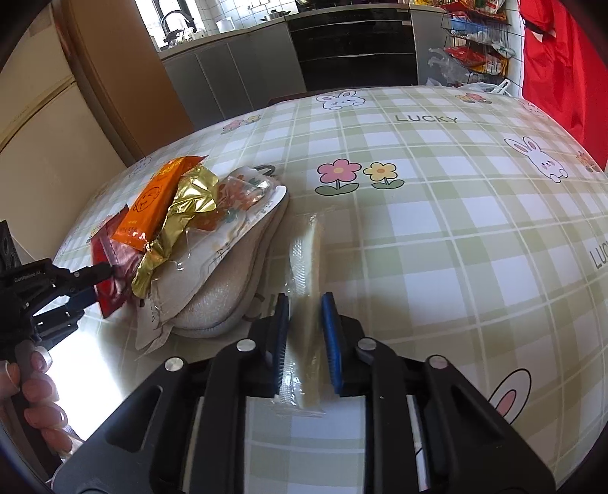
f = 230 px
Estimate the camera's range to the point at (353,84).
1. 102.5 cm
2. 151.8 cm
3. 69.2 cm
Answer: 2.
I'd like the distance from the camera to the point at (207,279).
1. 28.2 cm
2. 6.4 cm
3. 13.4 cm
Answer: 3.
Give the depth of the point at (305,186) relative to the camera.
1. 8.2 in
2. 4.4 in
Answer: 1.
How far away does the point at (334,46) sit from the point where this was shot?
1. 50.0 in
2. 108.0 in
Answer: 1.
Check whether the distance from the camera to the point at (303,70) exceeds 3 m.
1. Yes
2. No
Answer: 2.
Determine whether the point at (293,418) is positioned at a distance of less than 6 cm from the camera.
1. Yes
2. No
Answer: 2.
